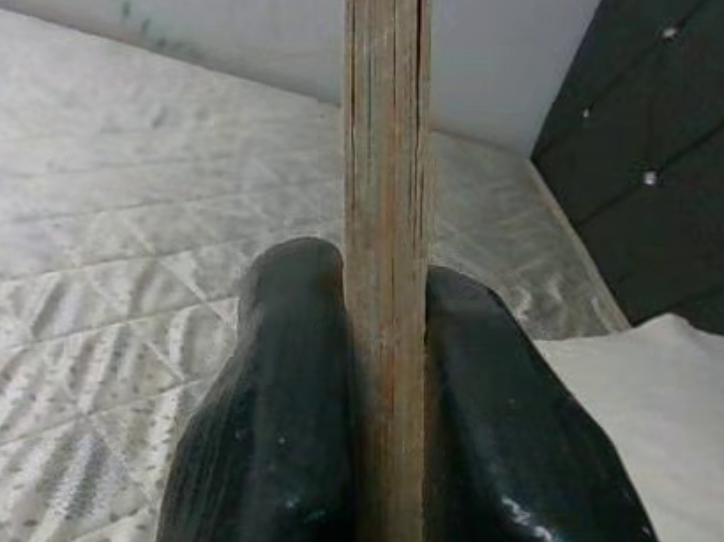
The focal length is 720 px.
Find the distance between point <581, 262> and the camera. Give it in meters. Round it. Format: JSON
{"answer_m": 1.13}

Find the distance between point <539, 156> and the camera. Give it in meters. Round it. Format: JSON
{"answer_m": 1.39}

Find the distance between point <131, 383> and the camera. Give it in meters. Round it. Format: JSON
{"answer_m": 0.63}

Find the distance between point <179, 263> and the camera. Give it in meters. Round it. Format: JSON
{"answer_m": 0.80}

Find the distance between point <714, 405> and the camera. Give it in meters. Round it. Format: JSON
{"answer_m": 0.60}

Find the distance between point <479, 271> and the camera. Give it in meters. Round it. Format: JSON
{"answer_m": 1.00}

How far from the camera would you say point <611, 221> is (meters)? Round it. Format: JSON
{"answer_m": 1.10}

Calculate the distance from point <611, 221> to point <179, 263>. Give it in meters. Round it. Format: JSON
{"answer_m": 0.66}

